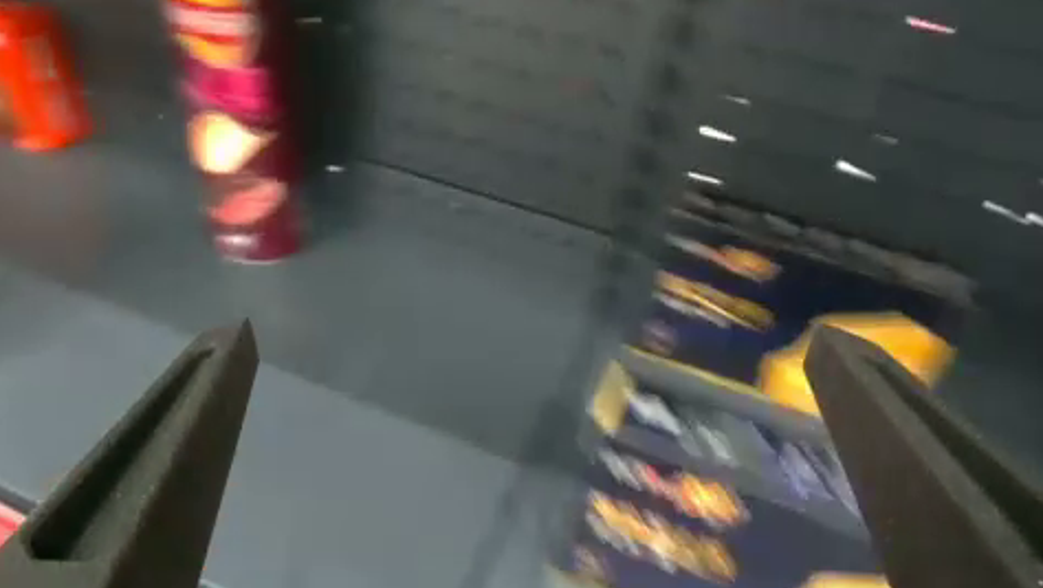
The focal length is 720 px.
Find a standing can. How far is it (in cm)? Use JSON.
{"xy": [236, 115], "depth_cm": 41.1}
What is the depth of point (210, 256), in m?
0.478
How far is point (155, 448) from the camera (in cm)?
9.2
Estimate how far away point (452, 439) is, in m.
0.399
